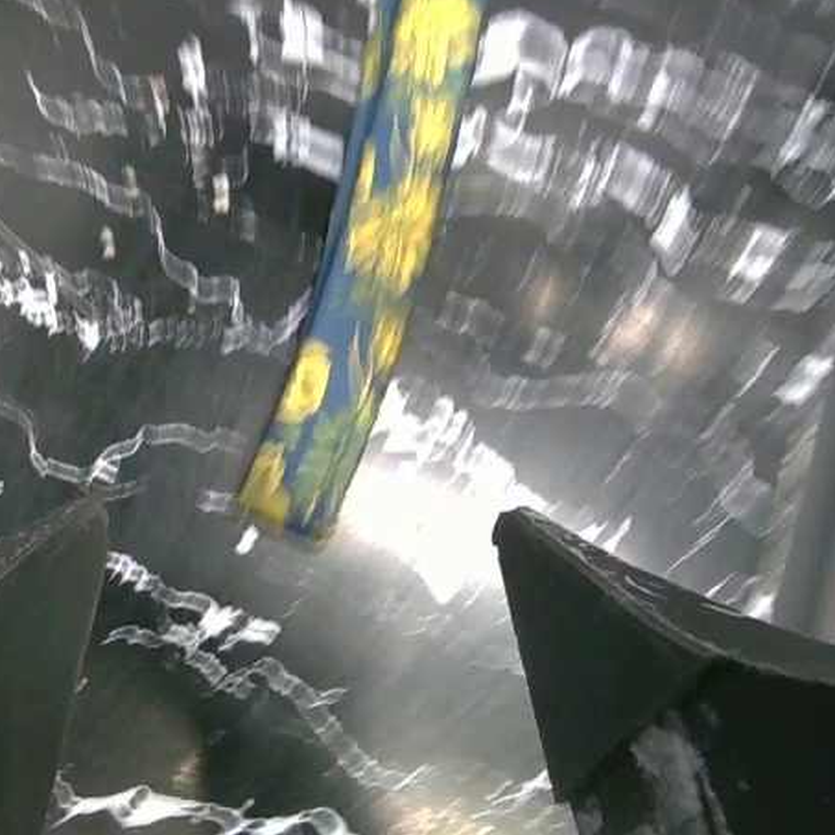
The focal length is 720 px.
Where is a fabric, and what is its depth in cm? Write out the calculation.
Location: (421, 45)
Endpoints: (327, 241), (423, 268)
Span in pixels = sqrt((423 - 327)**2 + (268 - 241)**2) = 100 px
True span ~ 3.7 cm
Distance from the camera = focal length * true span / span in pixels = 720 * 3.7 / 100 = 26.6 cm
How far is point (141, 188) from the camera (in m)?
0.279
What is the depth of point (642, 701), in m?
0.089
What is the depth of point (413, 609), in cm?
26.2
